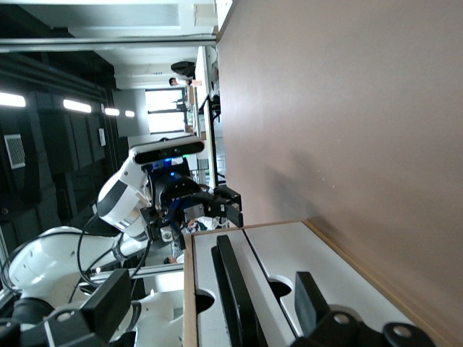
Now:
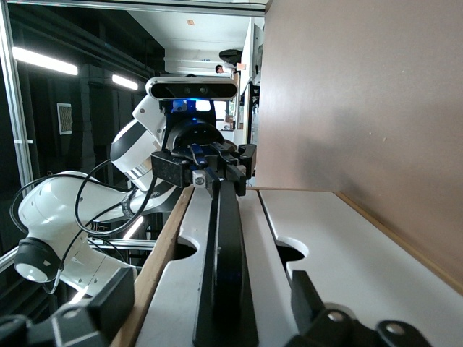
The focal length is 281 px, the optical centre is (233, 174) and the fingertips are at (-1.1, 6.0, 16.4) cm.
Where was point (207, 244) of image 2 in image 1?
[220, 292]
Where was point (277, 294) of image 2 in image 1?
[277, 327]
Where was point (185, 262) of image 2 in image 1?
[210, 311]
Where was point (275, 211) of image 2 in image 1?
[261, 249]
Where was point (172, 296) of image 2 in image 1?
[211, 340]
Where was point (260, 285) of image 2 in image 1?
[265, 320]
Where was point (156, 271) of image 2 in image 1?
[194, 323]
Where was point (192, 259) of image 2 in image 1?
[214, 307]
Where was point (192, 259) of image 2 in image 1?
[213, 307]
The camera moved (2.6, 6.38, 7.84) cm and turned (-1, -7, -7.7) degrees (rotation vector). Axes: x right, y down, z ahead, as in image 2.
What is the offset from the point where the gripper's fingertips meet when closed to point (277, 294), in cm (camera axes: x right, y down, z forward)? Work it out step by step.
Match in image 1: (277, 327)
Lens distortion: small
Corrected for the turn = (277, 327) rotated by (1, 7, 7.7) degrees = (291, 331)
Shift in y = 331 - 294 = 37 px
Pixels from centre = 331 - 174 = 157 px
Depth = (focal length * move down - pixels from centre * move ahead) / shift = (281 * 6.38 - 157 * 7.84) / 37 = (1792.78 - 1230.88) / 37 = 561.9 / 37 = 15.2 cm
Right of the camera = (x - centre x) * depth / focal length = (277 - 233) * 15.2 / 281 = 2.4 cm
Down from the camera = (y - centre y) * depth / focal length = (294 - 174) * 15.2 / 281 = 6.5 cm
From the fingertips = (right, down, depth) - fingertips = (2.4, 6.5, 15.2) - (-1.1, 6.0, 16.4) = (3.5, 0.5, -1.2) cm
Between the fingers? maybe
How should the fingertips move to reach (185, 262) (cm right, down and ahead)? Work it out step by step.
Match in image 1: (210, 311)
Lens distortion: small
Corrected for the turn = (210, 311) rotated by (1, 7, 7.7) degrees = (227, 302)
Shift in x = 227 - 185 = 42 px
Pixels from centre = 227 - 233 = -6 px
Depth = (focal length * move right - pixels from centre * move ahead) / shift = (281 * 2.6 - (-6) * 7.84) / 42 = (730.6 - (-47.04)) / 42 = 777.64 / 42 = 18.5 cm
Right of the camera = (x - centre x) * depth / focal length = (185 - 233) * 18.5 / 281 = -3.2 cm
Down from the camera = (y - centre y) * depth / focal length = (262 - 174) * 18.5 / 281 = 5.8 cm
From the fingertips = (right, down, depth) - fingertips = (-3.2, 5.8, 18.5) - (-1.1, 6.0, 16.4) = (-2.1, -0.2, 2.1) cm
Between the fingers? no
